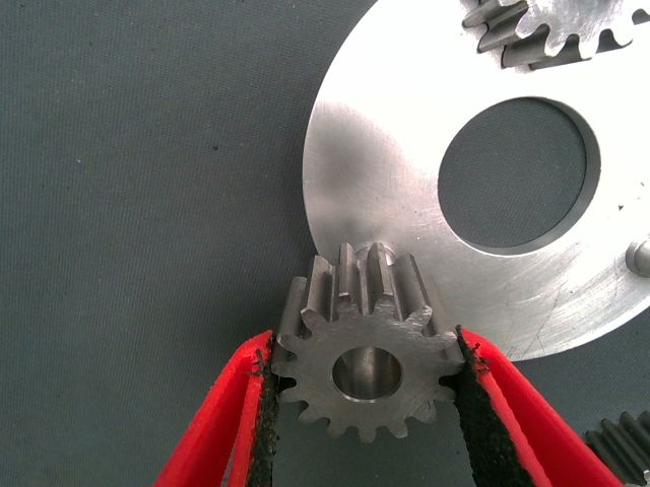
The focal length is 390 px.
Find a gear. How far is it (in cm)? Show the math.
Position in the image: (376, 317)
Endpoints: (283, 319), (459, 369)
Span in the image = √((459 − 283)² + (369 − 319)²) = 183 px
True span ≈ 3.9 cm
Depth = focal length × true span ÷ span in the image = 390 × 3.9 ÷ 183 = 8.3 cm
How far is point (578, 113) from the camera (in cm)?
11.7
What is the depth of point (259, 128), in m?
0.13
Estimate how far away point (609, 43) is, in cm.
8.8
